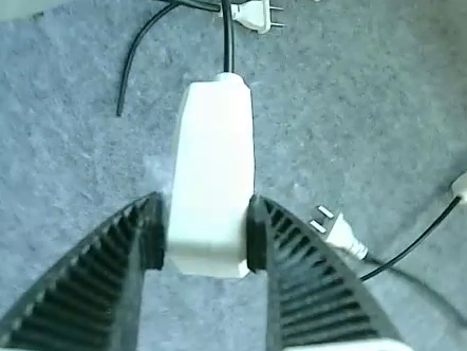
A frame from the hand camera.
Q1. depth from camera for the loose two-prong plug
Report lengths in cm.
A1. around 33.7 cm

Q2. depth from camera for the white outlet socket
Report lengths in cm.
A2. around 13.8 cm

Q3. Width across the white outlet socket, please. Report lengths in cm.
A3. around 2.3 cm

